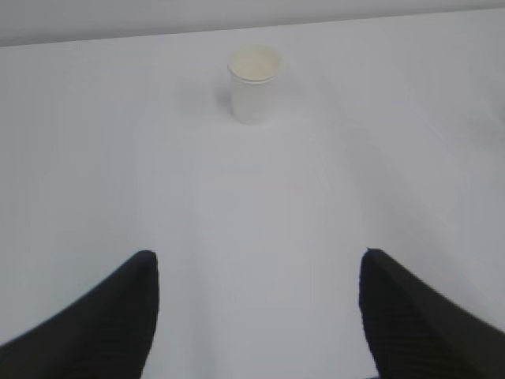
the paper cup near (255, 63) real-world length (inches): 4.0
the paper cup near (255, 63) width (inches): 2.1
